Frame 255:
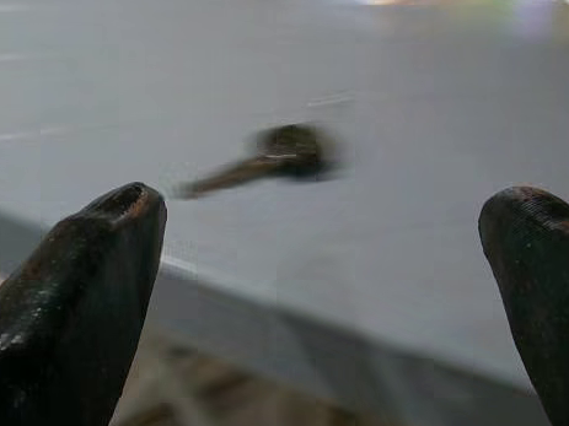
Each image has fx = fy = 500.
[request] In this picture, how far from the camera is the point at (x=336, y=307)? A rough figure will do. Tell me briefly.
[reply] 16 centimeters from the camera.
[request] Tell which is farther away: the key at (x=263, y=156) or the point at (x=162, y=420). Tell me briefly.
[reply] I think the point at (x=162, y=420).
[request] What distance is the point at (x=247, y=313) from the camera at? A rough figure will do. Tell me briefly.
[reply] It's about 16 centimeters away.
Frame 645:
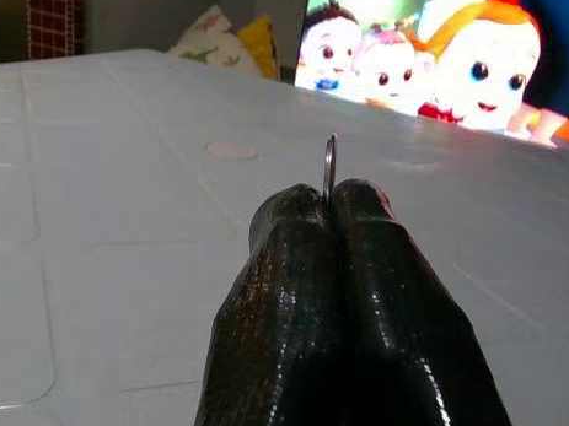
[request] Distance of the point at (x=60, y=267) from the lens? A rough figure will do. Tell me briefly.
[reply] The point at (x=60, y=267) sits about 25 centimeters away.
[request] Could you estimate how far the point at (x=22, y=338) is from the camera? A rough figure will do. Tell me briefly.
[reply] 20 centimeters or so.
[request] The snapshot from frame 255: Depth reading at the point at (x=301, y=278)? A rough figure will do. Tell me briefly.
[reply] Its depth is about 16 centimeters.
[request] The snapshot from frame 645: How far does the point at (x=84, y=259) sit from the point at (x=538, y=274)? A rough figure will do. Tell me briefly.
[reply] Around 28 centimeters, point to point.
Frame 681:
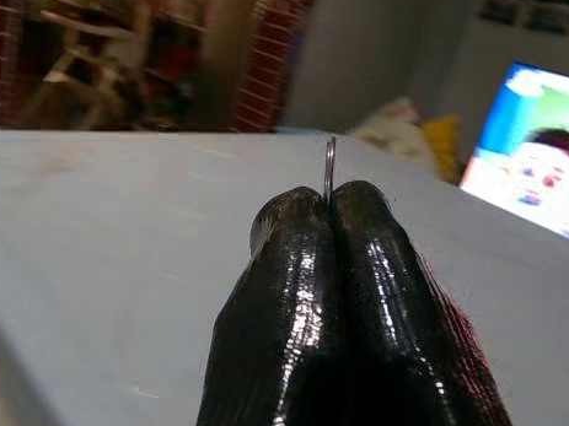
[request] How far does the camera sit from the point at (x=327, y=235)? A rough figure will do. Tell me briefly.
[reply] That's 8 centimeters.
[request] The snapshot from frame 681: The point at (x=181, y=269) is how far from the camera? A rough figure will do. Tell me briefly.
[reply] The point at (x=181, y=269) sits about 35 centimeters away.
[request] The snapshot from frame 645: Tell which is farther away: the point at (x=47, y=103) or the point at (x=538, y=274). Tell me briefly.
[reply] Probably the point at (x=47, y=103).
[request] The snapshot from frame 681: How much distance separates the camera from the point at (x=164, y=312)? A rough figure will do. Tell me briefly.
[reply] 30 centimeters or so.
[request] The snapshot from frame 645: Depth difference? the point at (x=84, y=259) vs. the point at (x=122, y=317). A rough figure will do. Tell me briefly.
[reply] Depth difference is 4 centimeters.
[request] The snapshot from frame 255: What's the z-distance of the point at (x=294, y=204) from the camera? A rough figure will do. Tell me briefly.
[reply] Close to 19 centimeters.
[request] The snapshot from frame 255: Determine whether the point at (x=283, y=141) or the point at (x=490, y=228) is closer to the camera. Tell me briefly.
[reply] Pretty sure it's the point at (x=490, y=228).
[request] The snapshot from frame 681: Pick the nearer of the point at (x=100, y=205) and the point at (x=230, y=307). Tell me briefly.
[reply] The point at (x=230, y=307), I think.
